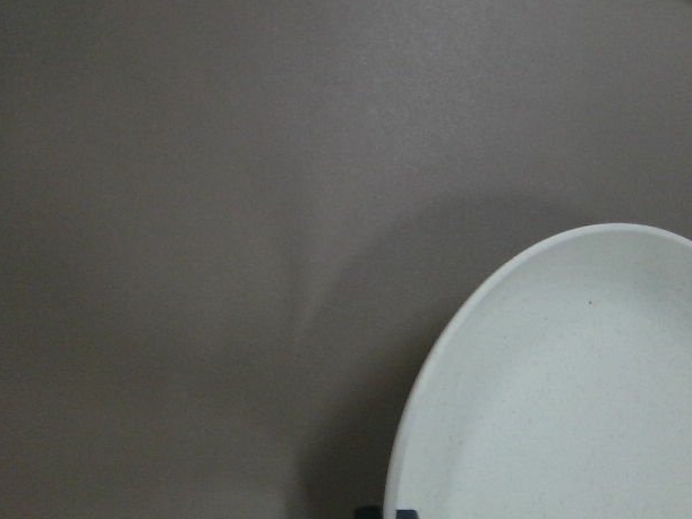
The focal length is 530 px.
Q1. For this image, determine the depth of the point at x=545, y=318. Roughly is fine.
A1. 20 cm or so.

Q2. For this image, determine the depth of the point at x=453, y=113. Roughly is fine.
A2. 22 cm or so.

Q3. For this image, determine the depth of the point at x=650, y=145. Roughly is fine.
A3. 25 cm or so.

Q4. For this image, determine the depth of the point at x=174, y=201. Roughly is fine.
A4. 19 cm or so.

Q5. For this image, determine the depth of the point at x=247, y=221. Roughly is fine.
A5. 19 cm or so.

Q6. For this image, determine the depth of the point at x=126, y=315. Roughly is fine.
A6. 18 cm or so.

